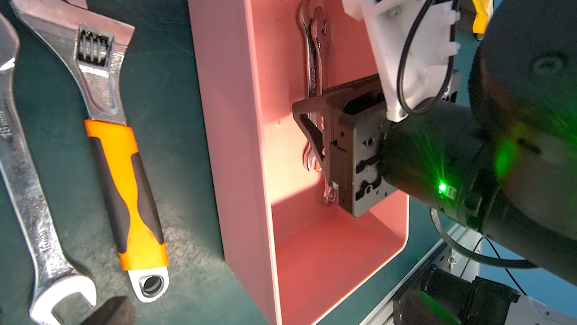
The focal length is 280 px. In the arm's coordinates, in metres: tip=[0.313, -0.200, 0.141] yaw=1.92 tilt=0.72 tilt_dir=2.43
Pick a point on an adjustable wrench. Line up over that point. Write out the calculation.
Adjustable wrench: at (118, 173)
Spot straight below the gripper: (160, 186)
Error right in the picture ≈ -0.027 m
Error up in the picture ≈ 0.017 m
Picture right, in the arm's axes = (cos(yaw), sin(yaw)) = (cos(1.92), sin(1.92)) = (-0.342, 0.940)
Picture up, in the arm's axes = (-sin(yaw), cos(yaw)) = (-0.940, -0.342)
Move = error right * picture right + error up * picture up = -0.027 * (-0.342, 0.940) + 0.017 * (-0.940, -0.342) = (-0.007, -0.031) m
Goal = tip + move = (0.313, -0.200) + (-0.007, -0.031) = (0.306, -0.231) m
Distance to move = sqrt((-0.007)^2 + (-0.031)^2) = 0.032 m
Lined up before moving (within 0.02 m)? 0.032 >= 0.02, so no
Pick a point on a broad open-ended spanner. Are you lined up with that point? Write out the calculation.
Broad open-ended spanner: at (8, 138)
Spot straight below the gripper: (160, 186)
Error right in the picture ≈ -0.074 m
Error up in the picture ≈ 0.041 m
Picture right, in the arm's axes = (cos(yaw), sin(yaw)) = (cos(1.92), sin(1.92)) = (-0.342, 0.940)
Picture up, in the arm's axes = (-sin(yaw), cos(yaw)) = (-0.940, -0.342)
Move = error right * picture right + error up * picture up = -0.074 * (-0.342, 0.940) + 0.041 * (-0.940, -0.342) = (-0.013, -0.084) m
Goal = tip + move = (0.313, -0.200) + (-0.013, -0.084) = (0.300, -0.284) m
Distance to move = sqrt((-0.013)^2 + (-0.084)^2) = 0.085 m
Lined up (within 0.02 m)? 0.085 >= 0.02, so no
